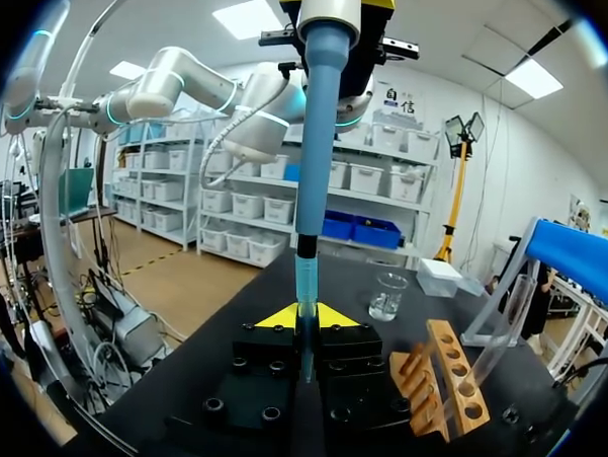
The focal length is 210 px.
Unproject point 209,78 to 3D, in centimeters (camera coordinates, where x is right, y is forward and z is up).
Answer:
(-25.0, 41.9, 39.2)

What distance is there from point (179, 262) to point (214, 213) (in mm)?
675

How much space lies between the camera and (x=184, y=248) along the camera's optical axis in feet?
7.650

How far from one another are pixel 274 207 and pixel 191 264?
1.091 m

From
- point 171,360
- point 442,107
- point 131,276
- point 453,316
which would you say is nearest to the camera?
point 171,360

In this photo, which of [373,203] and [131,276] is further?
[373,203]

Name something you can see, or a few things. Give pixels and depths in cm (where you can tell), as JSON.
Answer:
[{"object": "white box", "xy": [441, 278], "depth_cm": 47.0}, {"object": "glass beaker", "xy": [387, 296]}, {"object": "slim clear test tube", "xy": [305, 357]}]

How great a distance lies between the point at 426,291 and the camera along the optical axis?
50.0 cm

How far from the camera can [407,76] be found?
1.846 metres

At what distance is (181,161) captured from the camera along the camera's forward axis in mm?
2155

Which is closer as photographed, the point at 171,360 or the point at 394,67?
the point at 171,360

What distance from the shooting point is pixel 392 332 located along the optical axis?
339mm

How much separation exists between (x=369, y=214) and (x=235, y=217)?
1.447 m

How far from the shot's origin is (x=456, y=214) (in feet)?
4.972

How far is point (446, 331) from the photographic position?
0.212 meters

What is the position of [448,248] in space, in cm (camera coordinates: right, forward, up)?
(134.4, 165.6, -19.0)

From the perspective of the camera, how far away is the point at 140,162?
7.833ft

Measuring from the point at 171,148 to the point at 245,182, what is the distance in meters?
1.504
